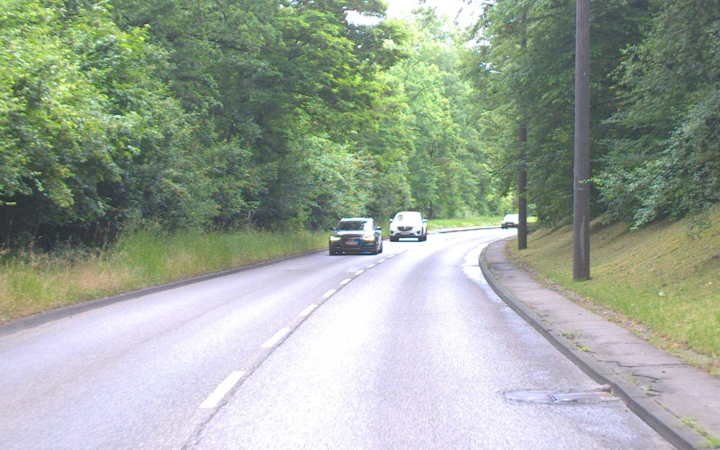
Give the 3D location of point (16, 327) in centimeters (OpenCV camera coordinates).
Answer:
(-414, 123, 2071)

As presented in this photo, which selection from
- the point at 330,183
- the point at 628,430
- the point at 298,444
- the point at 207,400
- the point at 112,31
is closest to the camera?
the point at 298,444

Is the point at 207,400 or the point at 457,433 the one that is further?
the point at 207,400

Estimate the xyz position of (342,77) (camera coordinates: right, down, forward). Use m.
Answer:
(-0.62, -5.32, 62.23)

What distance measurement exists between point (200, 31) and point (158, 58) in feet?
29.4

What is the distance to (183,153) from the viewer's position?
4247cm

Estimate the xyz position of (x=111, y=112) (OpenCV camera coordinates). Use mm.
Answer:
(-4321, -1932, 29881)

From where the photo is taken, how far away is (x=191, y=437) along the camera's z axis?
1185 centimetres

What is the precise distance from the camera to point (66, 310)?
959 inches

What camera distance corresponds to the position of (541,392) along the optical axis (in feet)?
49.0

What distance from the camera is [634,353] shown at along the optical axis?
1794 cm

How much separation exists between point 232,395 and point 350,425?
222cm

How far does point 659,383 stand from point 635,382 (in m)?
0.22

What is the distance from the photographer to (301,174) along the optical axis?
67526 millimetres

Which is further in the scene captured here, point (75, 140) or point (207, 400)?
point (75, 140)

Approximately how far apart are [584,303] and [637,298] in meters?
1.79

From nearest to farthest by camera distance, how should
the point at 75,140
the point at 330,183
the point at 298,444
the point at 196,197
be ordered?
1. the point at 298,444
2. the point at 75,140
3. the point at 196,197
4. the point at 330,183

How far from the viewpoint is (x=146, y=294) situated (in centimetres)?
3012

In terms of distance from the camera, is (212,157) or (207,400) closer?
(207,400)

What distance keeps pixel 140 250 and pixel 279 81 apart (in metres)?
31.1

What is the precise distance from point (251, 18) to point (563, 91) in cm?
881

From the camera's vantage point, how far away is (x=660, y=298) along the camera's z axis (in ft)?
82.5

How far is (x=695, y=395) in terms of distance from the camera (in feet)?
44.9
